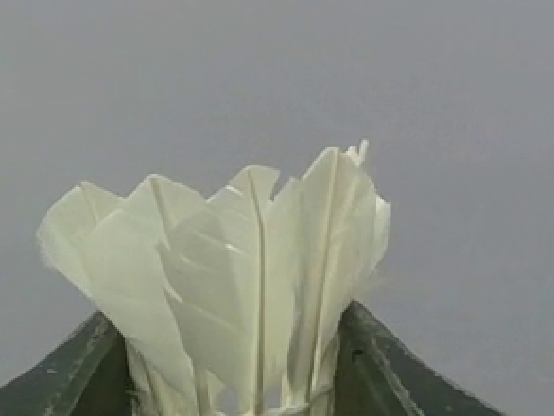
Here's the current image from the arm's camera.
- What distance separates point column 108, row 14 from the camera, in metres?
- 0.648 metres.
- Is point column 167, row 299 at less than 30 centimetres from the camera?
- Yes.
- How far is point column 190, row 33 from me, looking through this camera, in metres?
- 0.663 metres.
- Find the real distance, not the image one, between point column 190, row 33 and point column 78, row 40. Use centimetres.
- 8.9 centimetres.
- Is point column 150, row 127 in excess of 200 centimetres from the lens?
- No.
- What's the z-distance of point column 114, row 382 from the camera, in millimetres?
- 123 millimetres.
